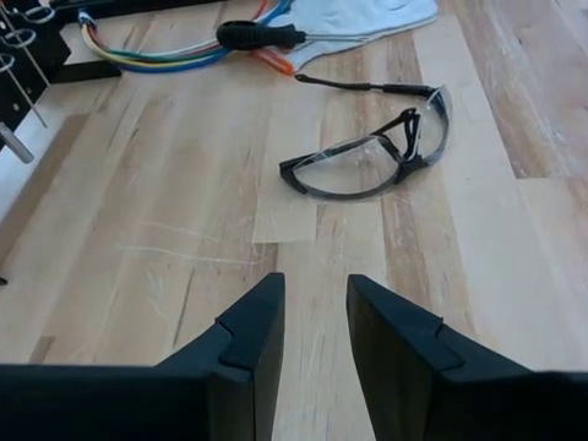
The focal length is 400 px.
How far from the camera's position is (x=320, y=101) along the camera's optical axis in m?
0.36

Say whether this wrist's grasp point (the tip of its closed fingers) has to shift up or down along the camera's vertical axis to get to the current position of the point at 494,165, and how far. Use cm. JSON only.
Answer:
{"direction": "up", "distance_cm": 5.9}

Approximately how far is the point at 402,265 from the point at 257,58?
28.0cm

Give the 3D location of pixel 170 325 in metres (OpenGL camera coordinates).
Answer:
(-0.077, -0.065, -0.243)

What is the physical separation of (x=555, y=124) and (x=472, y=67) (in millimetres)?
91

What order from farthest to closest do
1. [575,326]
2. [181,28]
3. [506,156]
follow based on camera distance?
[181,28], [506,156], [575,326]

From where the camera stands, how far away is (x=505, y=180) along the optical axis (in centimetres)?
27.5

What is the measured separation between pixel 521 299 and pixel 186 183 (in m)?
0.24

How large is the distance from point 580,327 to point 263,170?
223 millimetres

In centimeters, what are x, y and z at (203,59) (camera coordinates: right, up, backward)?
(-9.6, 17.1, -41.7)

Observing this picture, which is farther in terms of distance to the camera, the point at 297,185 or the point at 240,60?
the point at 240,60

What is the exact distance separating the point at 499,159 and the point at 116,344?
28.6 cm

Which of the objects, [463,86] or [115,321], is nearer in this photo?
[115,321]

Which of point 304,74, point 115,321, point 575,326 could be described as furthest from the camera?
point 304,74

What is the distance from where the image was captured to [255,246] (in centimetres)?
27.1

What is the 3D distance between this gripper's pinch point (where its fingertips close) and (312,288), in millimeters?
138

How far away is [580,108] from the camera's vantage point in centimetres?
30.6

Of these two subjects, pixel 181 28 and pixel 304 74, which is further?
pixel 181 28

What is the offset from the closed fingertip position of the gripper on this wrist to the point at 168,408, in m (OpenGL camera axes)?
(-0.018, 0.003, 0.075)

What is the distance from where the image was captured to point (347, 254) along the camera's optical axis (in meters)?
0.26

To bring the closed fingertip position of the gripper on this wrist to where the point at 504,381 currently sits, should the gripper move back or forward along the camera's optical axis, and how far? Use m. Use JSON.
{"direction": "back", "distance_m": 0.066}

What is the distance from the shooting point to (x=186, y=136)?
0.35 metres

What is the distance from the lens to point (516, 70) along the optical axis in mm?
344

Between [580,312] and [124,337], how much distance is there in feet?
0.86

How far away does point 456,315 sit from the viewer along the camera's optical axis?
0.735ft

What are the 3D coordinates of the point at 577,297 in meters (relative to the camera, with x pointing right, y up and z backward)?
(0.156, -0.042, -0.221)

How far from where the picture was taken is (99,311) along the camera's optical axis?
0.841 ft
